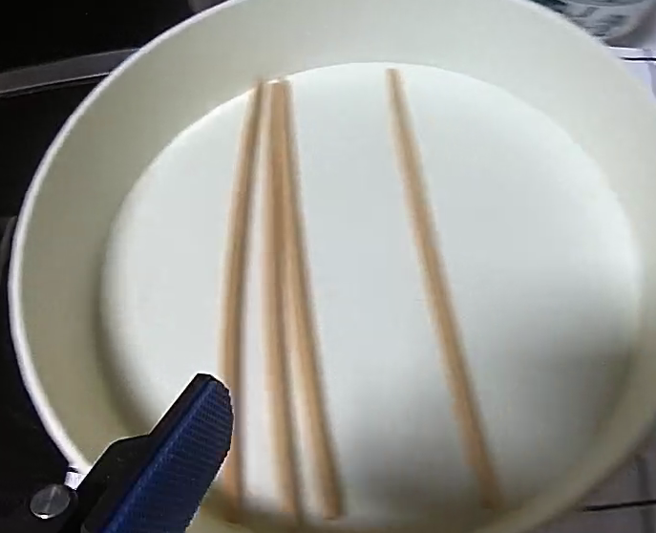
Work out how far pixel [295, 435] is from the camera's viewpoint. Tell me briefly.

Close to 9.0 inches.

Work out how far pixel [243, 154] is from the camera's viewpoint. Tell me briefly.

Close to 11.9 inches.

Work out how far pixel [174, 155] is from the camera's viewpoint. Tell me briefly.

Close to 12.4 inches.

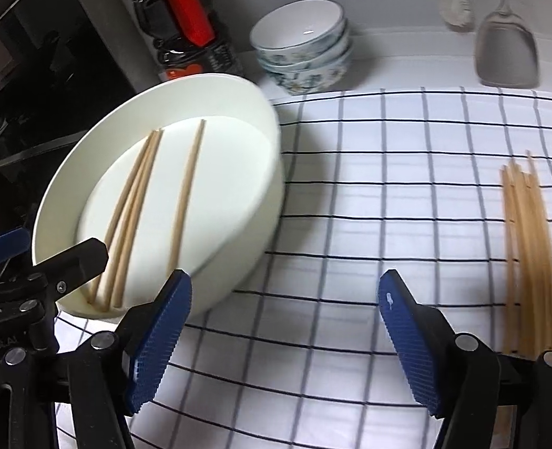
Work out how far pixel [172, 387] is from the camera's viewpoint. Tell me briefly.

Close to 9.5 inches.

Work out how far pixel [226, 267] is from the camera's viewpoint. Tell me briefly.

Close to 8.8 inches.

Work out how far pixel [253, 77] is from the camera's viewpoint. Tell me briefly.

Close to 17.4 inches.

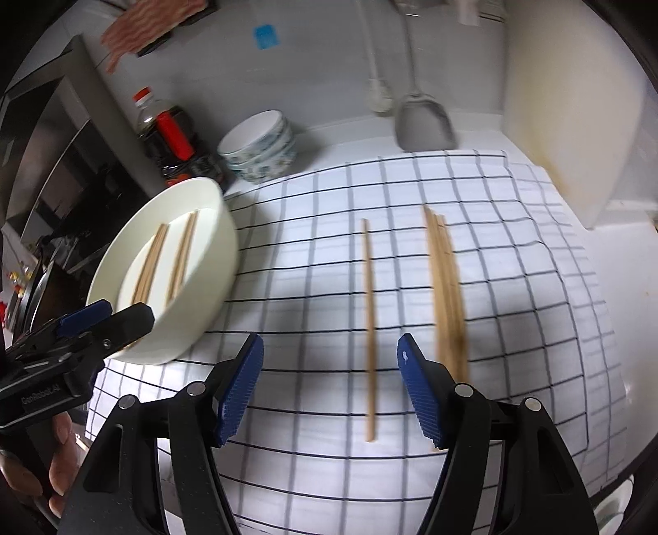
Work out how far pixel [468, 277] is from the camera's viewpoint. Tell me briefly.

Close to 8.9 inches.

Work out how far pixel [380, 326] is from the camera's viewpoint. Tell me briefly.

Close to 8.9 inches.

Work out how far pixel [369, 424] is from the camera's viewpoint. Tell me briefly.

Close to 7.2 inches.

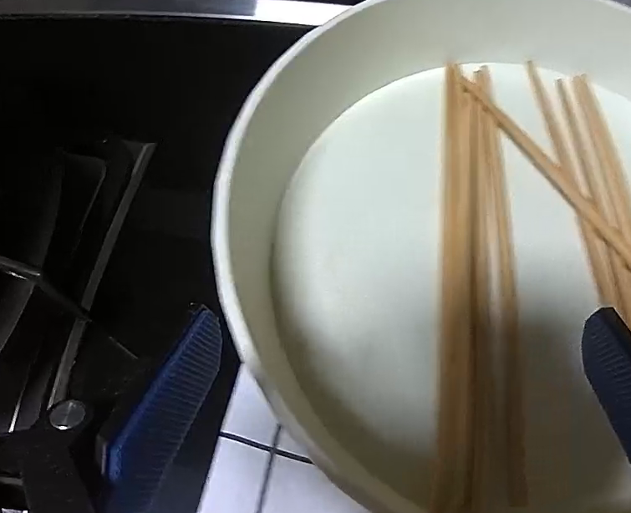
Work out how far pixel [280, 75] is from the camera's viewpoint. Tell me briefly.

Close to 8.3 inches.

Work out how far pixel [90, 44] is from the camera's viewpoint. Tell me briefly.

Close to 13.9 inches.

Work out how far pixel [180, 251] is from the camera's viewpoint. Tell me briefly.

Close to 10.5 inches.

